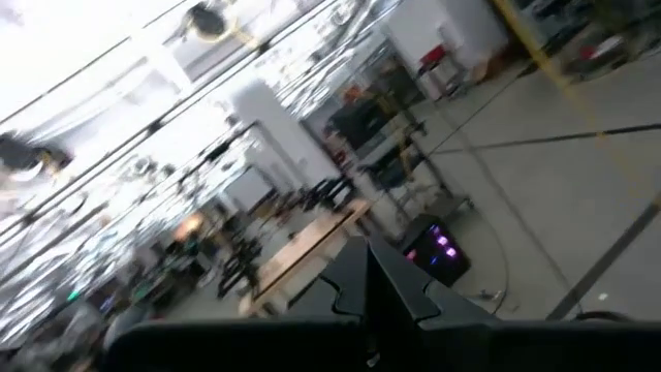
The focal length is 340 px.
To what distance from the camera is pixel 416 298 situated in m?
0.066

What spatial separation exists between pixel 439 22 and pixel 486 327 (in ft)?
17.622

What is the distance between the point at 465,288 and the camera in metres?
2.336

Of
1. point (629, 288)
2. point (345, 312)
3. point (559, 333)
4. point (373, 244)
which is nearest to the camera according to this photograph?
point (559, 333)

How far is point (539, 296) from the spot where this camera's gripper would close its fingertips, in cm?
222.5

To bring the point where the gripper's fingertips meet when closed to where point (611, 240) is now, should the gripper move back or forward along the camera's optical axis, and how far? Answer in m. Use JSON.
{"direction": "forward", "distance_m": 1.785}

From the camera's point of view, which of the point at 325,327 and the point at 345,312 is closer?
the point at 325,327

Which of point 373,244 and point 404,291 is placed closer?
point 404,291

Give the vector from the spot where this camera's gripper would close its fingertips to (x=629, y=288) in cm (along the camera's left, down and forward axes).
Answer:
(-143.7, 46.5, 150.8)

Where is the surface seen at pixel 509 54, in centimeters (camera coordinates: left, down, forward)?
(-256.9, -196.8, 482.7)

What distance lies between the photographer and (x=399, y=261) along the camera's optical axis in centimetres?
8.4

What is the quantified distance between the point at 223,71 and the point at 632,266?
4100 mm

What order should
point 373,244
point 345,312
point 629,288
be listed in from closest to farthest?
point 345,312 → point 373,244 → point 629,288

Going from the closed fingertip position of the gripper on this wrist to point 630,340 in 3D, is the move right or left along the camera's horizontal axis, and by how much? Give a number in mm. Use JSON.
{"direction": "right", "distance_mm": 21}

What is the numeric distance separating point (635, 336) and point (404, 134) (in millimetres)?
3198

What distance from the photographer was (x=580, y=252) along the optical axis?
6.419 feet

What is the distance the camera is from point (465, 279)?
2.403 m

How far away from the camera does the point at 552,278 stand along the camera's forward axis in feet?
6.378

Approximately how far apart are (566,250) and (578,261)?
0.123 metres

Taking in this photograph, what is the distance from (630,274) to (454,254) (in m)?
0.990

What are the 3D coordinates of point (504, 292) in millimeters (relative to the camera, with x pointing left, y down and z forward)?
(-1074, 647, 2082)

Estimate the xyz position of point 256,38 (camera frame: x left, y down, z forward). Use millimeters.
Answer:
(925, -1825, 4033)

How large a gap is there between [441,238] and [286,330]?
2.548 m

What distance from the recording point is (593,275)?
1789 millimetres

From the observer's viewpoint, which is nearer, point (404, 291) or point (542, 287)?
point (404, 291)

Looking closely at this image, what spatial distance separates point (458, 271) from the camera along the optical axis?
2464mm

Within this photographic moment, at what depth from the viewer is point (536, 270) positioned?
6.789 ft
